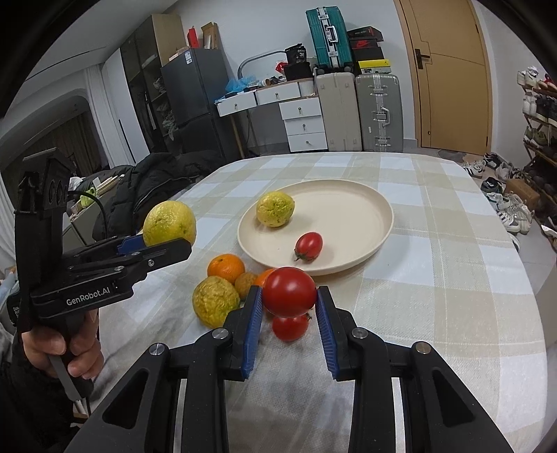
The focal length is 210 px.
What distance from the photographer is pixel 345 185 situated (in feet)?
1.159

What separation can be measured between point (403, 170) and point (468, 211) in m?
0.195

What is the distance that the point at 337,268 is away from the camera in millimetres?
211

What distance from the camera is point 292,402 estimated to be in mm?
137

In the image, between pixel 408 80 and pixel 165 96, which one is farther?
pixel 165 96

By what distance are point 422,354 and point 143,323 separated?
316 millimetres

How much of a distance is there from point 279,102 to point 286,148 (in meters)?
0.604

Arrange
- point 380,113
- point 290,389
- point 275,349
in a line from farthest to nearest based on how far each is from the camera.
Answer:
point 380,113, point 275,349, point 290,389

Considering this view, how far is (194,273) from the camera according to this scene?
0.982 feet

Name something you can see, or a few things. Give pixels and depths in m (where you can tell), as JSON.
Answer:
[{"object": "red tomato", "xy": [289, 292], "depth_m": 0.120}, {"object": "black jacket", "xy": [153, 189], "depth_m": 0.746}, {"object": "checked cloth", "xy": [435, 278], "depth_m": 0.195}, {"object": "yellow citrus", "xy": [214, 301], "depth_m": 0.186}, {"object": "plate", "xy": [358, 216], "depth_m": 0.303}, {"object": "small brownish fruit", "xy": [245, 284]}]

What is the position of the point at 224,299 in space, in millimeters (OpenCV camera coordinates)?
(-60, 55, 191)

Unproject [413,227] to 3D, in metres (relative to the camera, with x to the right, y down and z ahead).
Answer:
(0.177, -0.019, 0.267)

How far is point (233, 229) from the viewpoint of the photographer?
370 millimetres

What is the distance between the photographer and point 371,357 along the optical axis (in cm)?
6.4

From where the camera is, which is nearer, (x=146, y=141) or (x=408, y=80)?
(x=408, y=80)

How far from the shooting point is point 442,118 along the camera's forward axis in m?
1.681

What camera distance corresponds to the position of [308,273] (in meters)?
0.215

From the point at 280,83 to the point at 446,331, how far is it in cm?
224.0
